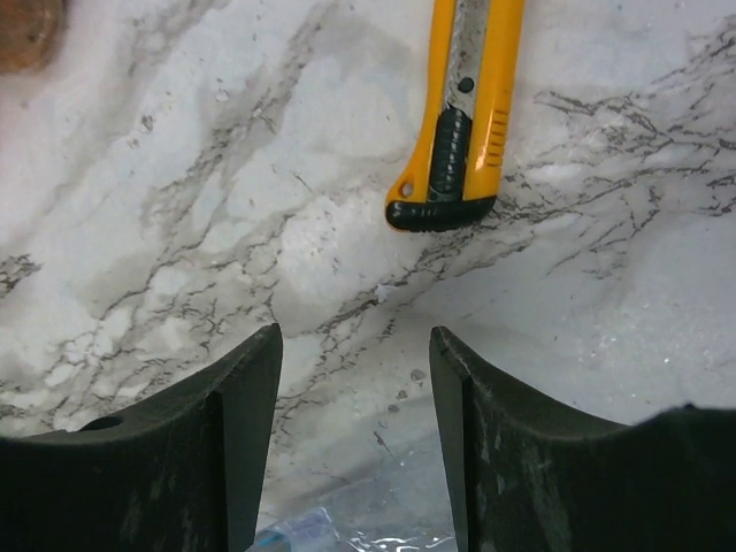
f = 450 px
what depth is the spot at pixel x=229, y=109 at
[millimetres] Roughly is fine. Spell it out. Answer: One hundred ninety-three millimetres
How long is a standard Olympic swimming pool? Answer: A standard Olympic swimming pool is 50 metres long.
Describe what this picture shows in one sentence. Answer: Two dark gripper fingers reach over a white and grey marble-patterned surface where a yellow utility knife lies, with some clear plastic at the bottom and part of a round brown object in the top left corner.
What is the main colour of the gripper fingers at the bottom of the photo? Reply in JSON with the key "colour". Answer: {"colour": "black"}
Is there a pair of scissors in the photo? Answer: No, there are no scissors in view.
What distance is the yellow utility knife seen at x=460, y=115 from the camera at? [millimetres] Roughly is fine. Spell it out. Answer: One hundred fifty millimetres
